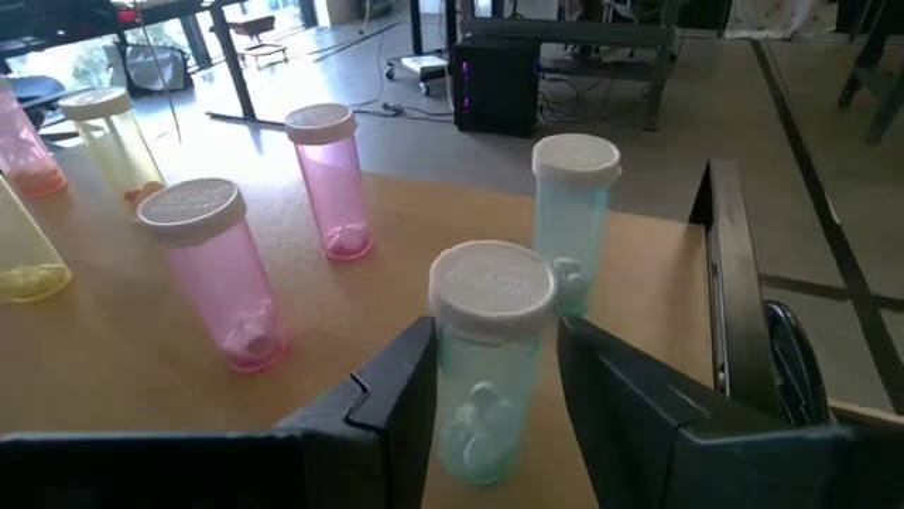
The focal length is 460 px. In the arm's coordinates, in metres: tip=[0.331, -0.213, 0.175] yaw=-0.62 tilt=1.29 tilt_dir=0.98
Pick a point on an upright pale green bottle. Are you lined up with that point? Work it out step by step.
Upright pale green bottle: pixel (488, 375)
Spot straight below the gripper: (505, 334)
Gap right in the image ≈ -0.005 m
Gap up in the image ≈ -0.012 m
Image right, in the arm's axes = (cos(yaw), sin(yaw)) = (cos(-0.62), sin(-0.62)) = (0.814, -0.581)
Image up, in the arm's axes = (-sin(yaw), cos(yaw)) = (0.581, 0.814)
Move = gap right × image right + gap up × image up = -0.005 × (0.814, -0.581) + (-0.012) × (0.581, 0.814) = (-0.011, -0.007) m
New position = tip + move = (0.331, -0.213) + (-0.011, -0.007) = (0.320, -0.220) m
Distance to move = √((-0.011)² + (-0.007)²) = 0.013 m
Lined up (within 0.02 m)? 0.013 < 0.02, so yes
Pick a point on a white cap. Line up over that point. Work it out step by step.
White cap: pixel (492, 284)
Spot straight below the gripper: (505, 334)
Gap right in the image ≈ -0.003 m
Gap up in the image ≈ -0.005 m, ignoring height (the point only appears above the landing spot because of the viewpoint)
Image right, in the arm's axes = (cos(yaw), sin(yaw)) = (cos(-0.62), sin(-0.62)) = (0.814, -0.581)
Image up, in the arm's axes = (-sin(yaw), cos(yaw)) = (0.581, 0.814)
Move = gap right × image right + gap up × image up = -0.003 × (0.814, -0.581) + (-0.005) × (0.581, 0.814) = (-0.005, -0.002) m
New position = tip + move = (0.331, -0.213) + (-0.005, -0.002) = (0.326, -0.215) m
Distance to move = √((-0.005)² + (-0.002)²) = 0.005 m
Lined up to begin with (within 0.02 m)? 0.005 < 0.02, so yes
